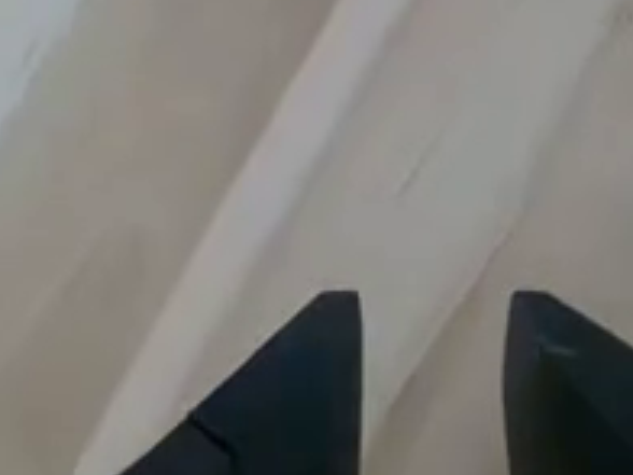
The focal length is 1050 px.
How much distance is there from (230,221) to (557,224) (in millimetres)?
56

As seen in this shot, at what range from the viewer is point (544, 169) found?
0.571ft

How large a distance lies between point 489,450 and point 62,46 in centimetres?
11.1

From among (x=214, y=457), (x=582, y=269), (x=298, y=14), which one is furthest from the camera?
(x=298, y=14)

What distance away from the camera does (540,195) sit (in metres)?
0.173

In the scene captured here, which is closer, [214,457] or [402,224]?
[214,457]

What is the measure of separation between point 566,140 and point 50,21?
0.338 ft

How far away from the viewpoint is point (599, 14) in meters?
0.179

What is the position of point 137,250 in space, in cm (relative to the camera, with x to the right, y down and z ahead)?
(-3.2, 0.2, 18.9)

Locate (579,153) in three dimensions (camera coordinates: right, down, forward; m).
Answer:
(0.044, -0.014, 0.173)

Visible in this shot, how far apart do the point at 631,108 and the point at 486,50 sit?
1.06 inches

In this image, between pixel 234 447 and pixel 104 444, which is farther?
pixel 104 444

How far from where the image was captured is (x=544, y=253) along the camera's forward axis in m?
0.171

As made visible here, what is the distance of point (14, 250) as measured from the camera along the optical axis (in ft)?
0.638

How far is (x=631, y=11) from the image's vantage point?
17.7 centimetres

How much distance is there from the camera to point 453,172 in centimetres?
17.8

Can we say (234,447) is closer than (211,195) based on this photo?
Yes

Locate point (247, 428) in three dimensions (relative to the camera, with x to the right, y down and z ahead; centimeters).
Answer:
(-0.5, 1.3, 7.5)

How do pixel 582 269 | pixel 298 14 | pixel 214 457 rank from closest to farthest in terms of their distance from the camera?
1. pixel 214 457
2. pixel 582 269
3. pixel 298 14

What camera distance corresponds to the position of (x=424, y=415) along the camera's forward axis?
16.9 centimetres

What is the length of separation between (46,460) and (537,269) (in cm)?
8.9

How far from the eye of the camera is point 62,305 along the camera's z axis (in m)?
0.189
